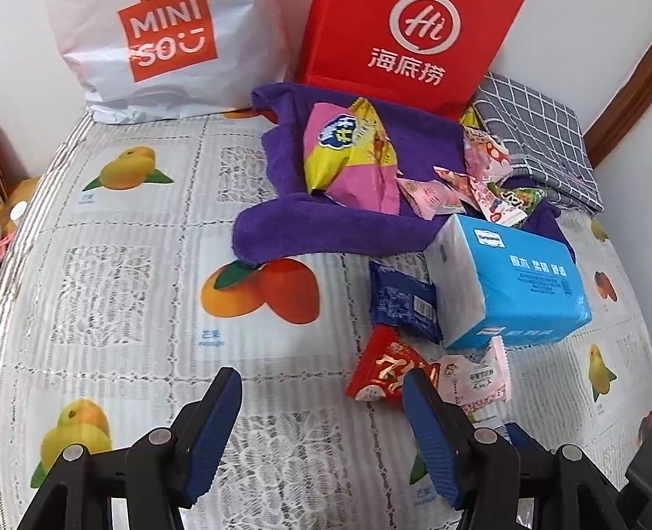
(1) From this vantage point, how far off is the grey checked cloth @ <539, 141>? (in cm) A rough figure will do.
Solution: 41 cm
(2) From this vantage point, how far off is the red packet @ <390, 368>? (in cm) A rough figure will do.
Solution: 18 cm
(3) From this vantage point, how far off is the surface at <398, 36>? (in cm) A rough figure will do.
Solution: 28 cm
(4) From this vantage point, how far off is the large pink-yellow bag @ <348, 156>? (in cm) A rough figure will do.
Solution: 24 cm
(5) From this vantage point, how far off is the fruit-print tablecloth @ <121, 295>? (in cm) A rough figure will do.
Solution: 18 cm
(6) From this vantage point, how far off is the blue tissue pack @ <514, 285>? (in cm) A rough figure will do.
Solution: 20 cm
